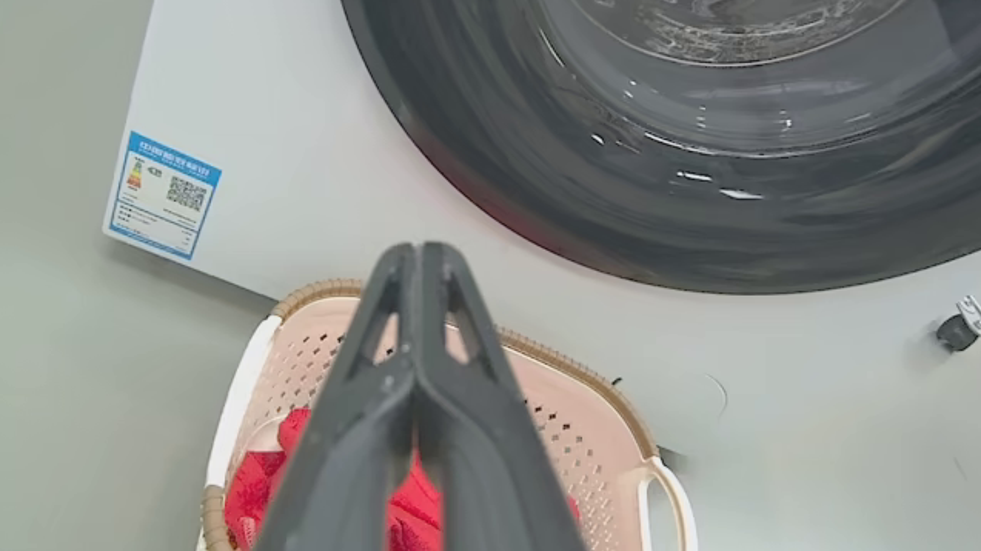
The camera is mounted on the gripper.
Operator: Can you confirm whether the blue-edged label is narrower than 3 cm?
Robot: nope
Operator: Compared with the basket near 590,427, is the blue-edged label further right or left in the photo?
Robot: left
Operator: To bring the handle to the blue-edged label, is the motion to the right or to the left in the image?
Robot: left
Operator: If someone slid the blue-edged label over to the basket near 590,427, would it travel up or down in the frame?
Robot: down
